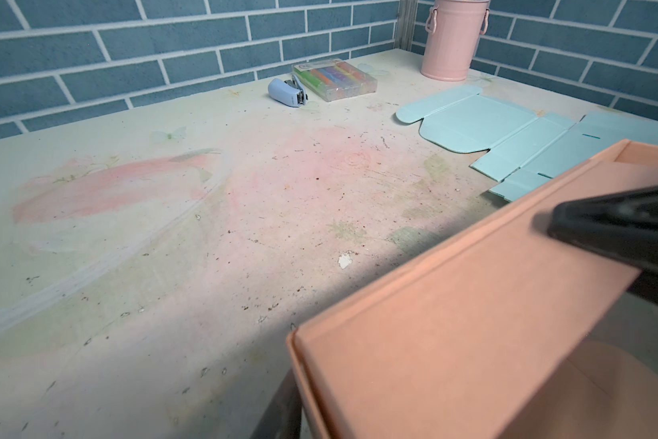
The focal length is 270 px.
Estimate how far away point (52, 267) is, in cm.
20.2
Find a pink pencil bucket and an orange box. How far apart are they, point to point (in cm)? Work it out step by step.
Pink pencil bucket: pixel (458, 18), depth ≈ 46.1 cm
Orange box: pixel (432, 354), depth ≈ 5.8 cm
Gap in the image plane ≈ 39.5 cm
Depth gap = 46.1 − 5.8 = 40.3 cm
Straight-line distance = √(gap in the image plane² + depth gap²) = √(39.5² + 40.3²) = 56.4 cm
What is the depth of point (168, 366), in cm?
15.5
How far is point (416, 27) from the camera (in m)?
0.708
